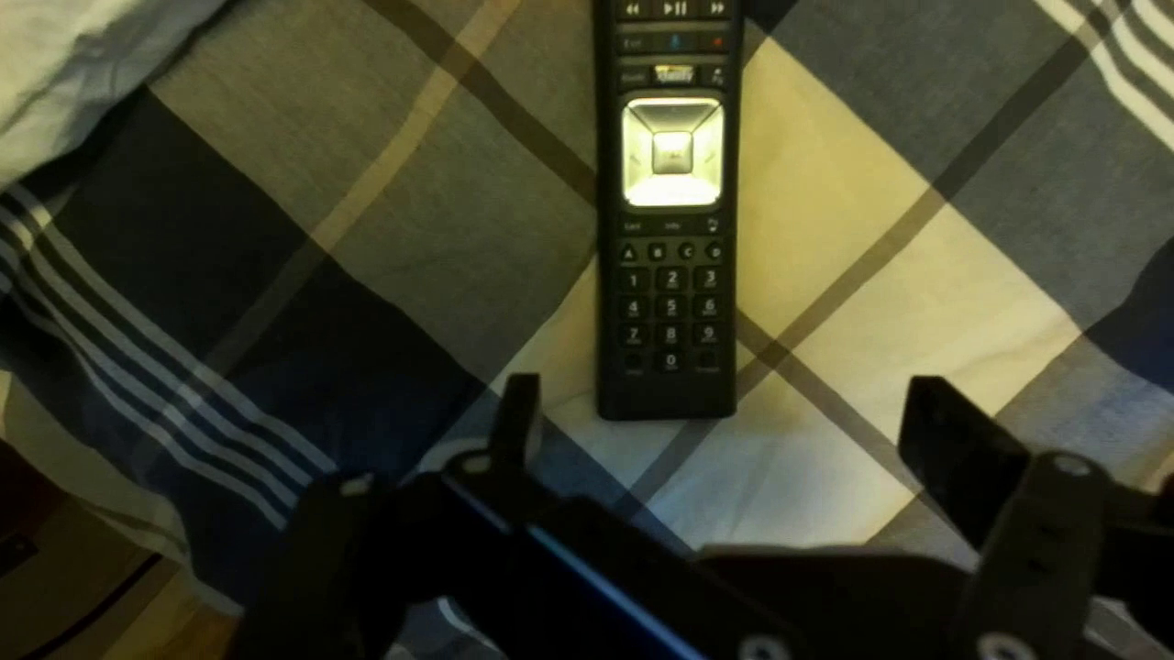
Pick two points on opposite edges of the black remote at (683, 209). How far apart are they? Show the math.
Physical size ≈ 4.7 cm
Opposite edges: (598, 209), (736, 209)
Size in the image = 736 - 598 = 138 px
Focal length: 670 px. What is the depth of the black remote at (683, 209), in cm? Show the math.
Distance = focal length * physical size / size in the image = 670 * 4.7 / 138 = 22.8 cm
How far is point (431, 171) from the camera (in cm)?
23.2
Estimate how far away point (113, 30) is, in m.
0.200
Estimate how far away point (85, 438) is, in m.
0.287
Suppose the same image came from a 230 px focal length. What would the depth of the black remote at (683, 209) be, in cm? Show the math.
Distance = focal length * physical size / size in the image = 230 * 4.7 / 138 = 7.8 cm
